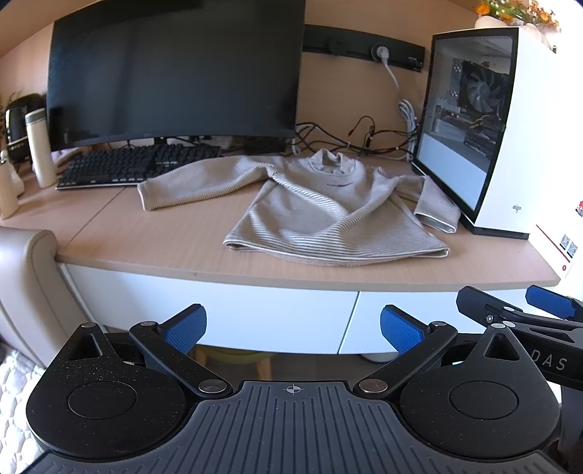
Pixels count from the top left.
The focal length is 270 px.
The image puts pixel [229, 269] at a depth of 35.3 cm.
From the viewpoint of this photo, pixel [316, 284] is 35.2 cm away.
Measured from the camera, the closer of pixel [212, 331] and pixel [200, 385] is pixel [200, 385].
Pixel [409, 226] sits 44.9 cm from the camera.
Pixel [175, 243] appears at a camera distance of 39.1 cm.
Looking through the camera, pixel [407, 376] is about 6.3 cm away.
